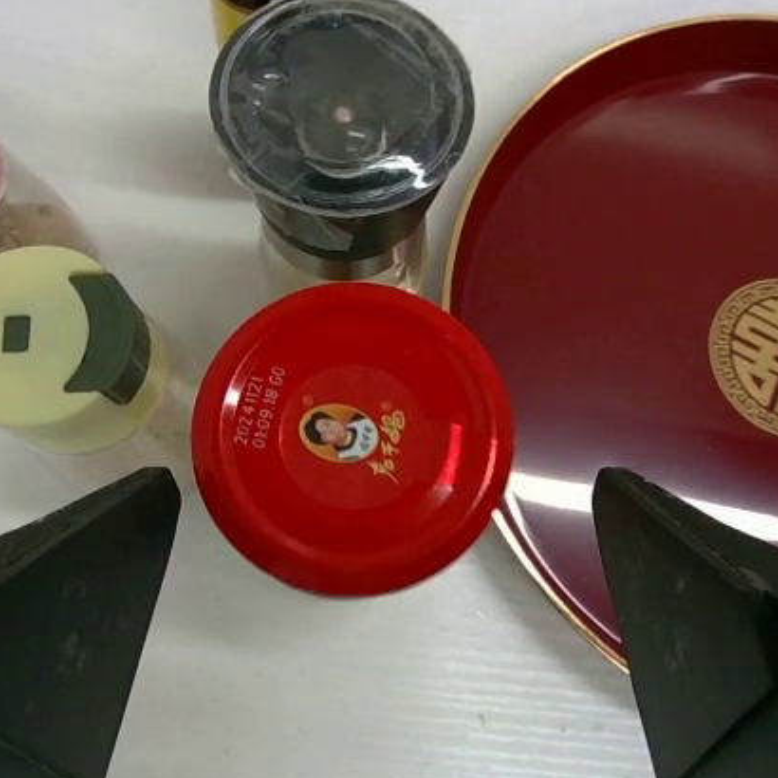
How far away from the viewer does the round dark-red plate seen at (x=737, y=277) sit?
31.5 centimeters
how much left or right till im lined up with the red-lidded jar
0.6 centimeters to the left
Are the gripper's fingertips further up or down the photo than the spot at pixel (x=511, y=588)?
up
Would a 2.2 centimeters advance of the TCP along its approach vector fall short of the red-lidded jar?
no
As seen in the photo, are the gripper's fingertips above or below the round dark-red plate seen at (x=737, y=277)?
below
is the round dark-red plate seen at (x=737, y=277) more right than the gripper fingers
yes
